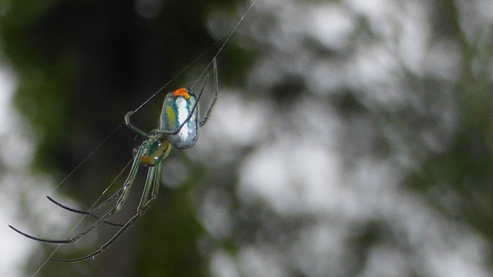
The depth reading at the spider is 9 cm.
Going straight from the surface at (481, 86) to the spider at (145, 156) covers 5 cm.
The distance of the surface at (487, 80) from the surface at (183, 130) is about 5 cm.
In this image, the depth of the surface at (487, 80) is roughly 11 cm.
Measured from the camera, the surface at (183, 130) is 8 cm away.
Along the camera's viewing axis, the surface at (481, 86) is 11 cm out.
